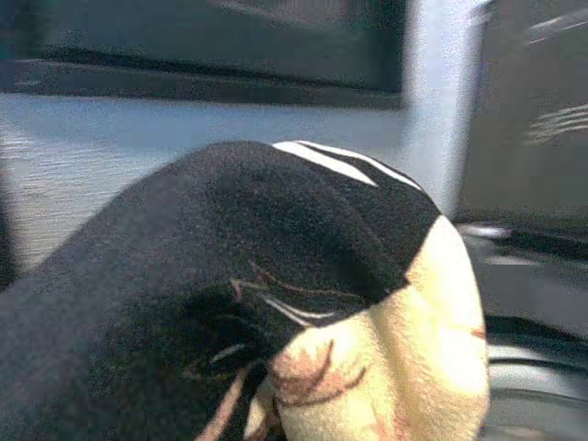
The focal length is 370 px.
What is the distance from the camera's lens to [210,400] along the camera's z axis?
63 mm

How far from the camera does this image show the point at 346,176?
0.077 m

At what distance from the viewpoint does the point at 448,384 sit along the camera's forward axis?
7.2cm

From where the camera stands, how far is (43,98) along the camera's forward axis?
0.301 meters

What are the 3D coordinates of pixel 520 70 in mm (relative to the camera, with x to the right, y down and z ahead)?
(251, -162, 411)

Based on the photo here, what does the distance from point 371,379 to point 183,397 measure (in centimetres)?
3.4

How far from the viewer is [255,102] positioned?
45.7 centimetres

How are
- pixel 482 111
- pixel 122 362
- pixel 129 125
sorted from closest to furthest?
pixel 122 362 → pixel 129 125 → pixel 482 111

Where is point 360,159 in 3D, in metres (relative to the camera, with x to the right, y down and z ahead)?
(0.016, -0.013, 0.087)

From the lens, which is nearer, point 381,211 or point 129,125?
point 381,211

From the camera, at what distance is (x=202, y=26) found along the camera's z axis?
40.2 cm

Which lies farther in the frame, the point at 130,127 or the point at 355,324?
the point at 130,127

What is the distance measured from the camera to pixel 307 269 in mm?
68

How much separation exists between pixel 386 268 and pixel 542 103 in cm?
42.9

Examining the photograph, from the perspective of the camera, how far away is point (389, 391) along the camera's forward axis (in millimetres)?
72

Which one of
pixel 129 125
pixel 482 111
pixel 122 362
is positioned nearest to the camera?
pixel 122 362

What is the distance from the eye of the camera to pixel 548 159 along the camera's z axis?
39.6cm

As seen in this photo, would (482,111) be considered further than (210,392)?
Yes

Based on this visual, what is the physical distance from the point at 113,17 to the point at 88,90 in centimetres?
7.3

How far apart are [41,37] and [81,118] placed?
67 mm

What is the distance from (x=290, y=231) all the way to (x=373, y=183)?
2.3 cm

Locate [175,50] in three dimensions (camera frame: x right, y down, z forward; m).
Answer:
(-0.122, -0.171, 0.382)
